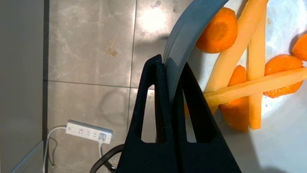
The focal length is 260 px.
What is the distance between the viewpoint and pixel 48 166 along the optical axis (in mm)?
1229

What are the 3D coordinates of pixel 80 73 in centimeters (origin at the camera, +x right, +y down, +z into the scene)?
(-32.8, -6.0, 113.0)

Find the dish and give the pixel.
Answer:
(305, 152)

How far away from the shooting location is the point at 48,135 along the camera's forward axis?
1.192 meters

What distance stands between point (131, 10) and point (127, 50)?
168 millimetres

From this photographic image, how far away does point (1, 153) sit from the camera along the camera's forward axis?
2.526ft

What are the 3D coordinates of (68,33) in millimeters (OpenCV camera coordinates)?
(-371, -230, 1091)

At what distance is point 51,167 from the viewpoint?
1231 mm

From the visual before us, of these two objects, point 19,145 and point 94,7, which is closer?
point 19,145

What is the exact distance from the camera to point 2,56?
0.714 metres

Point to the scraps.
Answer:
[254, 61]

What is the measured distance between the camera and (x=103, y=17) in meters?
1.078

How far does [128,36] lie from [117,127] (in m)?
0.423

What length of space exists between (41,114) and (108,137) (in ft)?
1.015

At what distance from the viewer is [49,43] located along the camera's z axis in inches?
43.18

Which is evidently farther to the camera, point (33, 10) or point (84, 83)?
point (84, 83)

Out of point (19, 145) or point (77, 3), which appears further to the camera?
point (77, 3)

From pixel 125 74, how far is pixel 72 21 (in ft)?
1.070

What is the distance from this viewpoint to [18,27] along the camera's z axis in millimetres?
790
